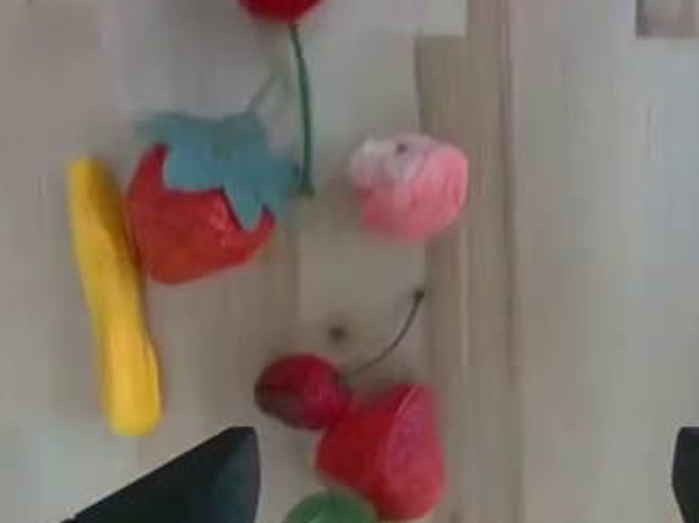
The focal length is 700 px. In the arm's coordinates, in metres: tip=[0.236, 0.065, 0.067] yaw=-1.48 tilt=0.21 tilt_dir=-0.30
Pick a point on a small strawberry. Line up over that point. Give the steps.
Small strawberry: at (378, 455)
Where the gripper would land: (437, 360)
Offset right in the picture ≈ -0.016 m
Offset up in the picture ≈ -0.018 m
Picture right, in the arm's axes = (cos(yaw), sin(yaw)) = (cos(-1.48), sin(-1.48)) = (0.091, -0.996)
Picture up, in the arm's axes = (-sin(yaw), cos(yaw)) = (0.996, 0.091)
Move = offset right × picture right + offset up × picture up = -0.016 × (0.091, -0.996) + (-0.018) × (0.996, 0.091) = (-0.019, 0.014) m
Target = tip + move = (0.236, 0.065) + (-0.019, 0.014) = (0.217, 0.079) m
Length of the move = √((-0.019)² + 0.014²) = 0.024 m
Lined up already (within 0.02 m)? 0.024 ≥ 0.02, so no
